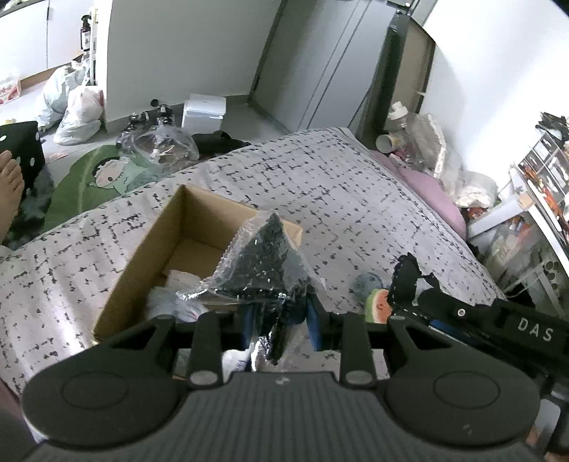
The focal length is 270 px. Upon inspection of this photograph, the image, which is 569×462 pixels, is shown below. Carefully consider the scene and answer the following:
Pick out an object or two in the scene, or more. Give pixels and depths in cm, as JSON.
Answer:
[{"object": "box", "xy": [142, 245], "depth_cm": 22.7}]

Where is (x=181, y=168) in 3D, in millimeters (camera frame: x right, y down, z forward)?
(-406, -277, 990)

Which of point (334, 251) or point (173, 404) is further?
point (334, 251)

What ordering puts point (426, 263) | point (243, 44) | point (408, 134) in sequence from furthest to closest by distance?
point (243, 44)
point (408, 134)
point (426, 263)

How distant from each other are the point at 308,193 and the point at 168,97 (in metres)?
1.104

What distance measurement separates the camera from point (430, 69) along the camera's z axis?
2.514 ft

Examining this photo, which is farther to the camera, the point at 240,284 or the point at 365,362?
the point at 240,284

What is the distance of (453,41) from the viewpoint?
634mm

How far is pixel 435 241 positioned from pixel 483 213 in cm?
30.7

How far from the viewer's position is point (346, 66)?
3.331 feet

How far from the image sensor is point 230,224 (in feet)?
1.010

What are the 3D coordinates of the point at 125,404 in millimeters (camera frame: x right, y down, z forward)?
(-36, 38, 44)

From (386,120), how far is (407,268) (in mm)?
693

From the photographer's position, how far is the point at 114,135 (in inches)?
39.91

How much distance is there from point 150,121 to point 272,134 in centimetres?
66.8

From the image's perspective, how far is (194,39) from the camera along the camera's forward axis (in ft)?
3.090

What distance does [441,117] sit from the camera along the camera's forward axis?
833mm

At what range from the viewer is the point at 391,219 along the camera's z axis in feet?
1.633
